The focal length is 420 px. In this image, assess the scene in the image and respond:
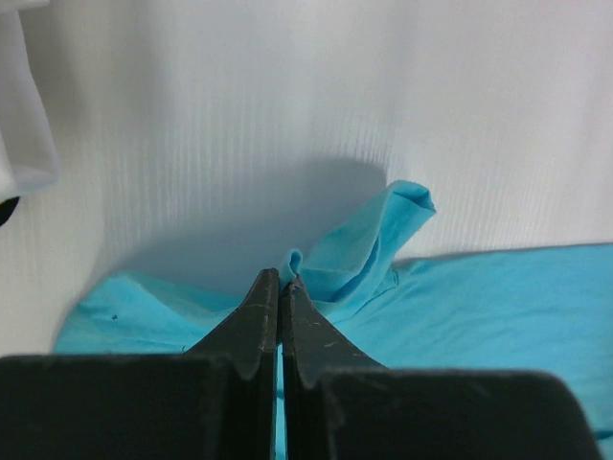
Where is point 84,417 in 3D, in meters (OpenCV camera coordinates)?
(-0.017, 0.014, 0.030)

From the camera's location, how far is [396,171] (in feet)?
0.83

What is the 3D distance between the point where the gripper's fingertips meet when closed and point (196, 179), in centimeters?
10.3

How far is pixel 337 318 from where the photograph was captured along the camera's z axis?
0.27 m

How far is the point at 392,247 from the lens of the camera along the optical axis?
0.783ft

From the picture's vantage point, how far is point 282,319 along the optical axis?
0.341ft

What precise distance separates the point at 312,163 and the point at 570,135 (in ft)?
0.57

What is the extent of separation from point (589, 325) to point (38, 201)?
1.288 feet

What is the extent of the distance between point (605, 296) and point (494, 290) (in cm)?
10.1

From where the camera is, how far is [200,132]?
21.9cm

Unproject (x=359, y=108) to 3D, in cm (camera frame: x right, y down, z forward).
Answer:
(3.0, -6.9, 23.7)

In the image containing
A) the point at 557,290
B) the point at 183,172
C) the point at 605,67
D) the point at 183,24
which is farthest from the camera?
the point at 557,290

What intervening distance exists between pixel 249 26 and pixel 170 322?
168 mm

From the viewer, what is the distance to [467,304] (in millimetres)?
298

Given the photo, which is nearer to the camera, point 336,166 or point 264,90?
point 264,90

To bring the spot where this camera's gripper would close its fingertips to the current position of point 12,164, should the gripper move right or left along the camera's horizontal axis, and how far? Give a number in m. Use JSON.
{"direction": "left", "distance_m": 0.088}

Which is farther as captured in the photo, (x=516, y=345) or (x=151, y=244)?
(x=516, y=345)

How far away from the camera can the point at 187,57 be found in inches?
8.13

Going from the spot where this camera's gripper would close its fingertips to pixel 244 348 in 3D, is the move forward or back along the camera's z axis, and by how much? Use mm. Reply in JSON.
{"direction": "back", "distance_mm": 68}

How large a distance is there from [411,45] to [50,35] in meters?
0.19

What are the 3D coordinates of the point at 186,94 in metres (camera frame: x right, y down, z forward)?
(-0.063, -0.071, 0.211)

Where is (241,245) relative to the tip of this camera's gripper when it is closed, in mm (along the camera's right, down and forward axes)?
(-29, -10, 94)

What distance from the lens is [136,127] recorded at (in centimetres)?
21.0

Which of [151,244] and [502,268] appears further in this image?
[502,268]

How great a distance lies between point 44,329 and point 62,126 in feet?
0.38

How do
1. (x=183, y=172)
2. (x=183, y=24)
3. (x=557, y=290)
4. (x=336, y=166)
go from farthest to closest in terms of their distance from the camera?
(x=557, y=290) → (x=336, y=166) → (x=183, y=172) → (x=183, y=24)

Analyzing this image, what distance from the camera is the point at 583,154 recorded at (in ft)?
0.94
